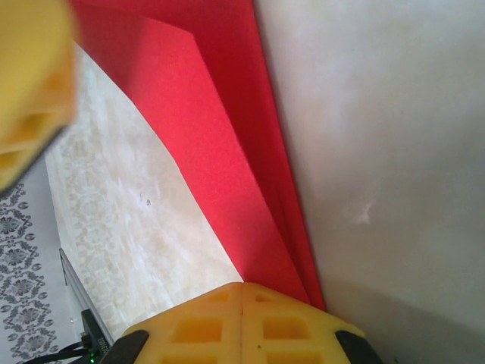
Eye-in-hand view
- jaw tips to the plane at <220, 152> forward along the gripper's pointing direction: 0.9 cm
